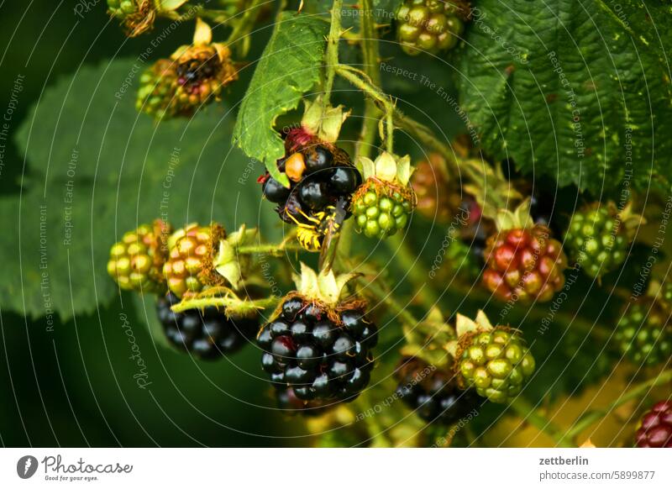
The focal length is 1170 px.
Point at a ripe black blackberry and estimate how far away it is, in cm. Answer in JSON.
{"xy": [319, 342], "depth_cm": 19.1}
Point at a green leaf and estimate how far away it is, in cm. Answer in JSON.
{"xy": [111, 188], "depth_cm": 26.0}
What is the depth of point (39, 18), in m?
0.243
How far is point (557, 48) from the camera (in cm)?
21.1
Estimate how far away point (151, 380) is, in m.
0.260
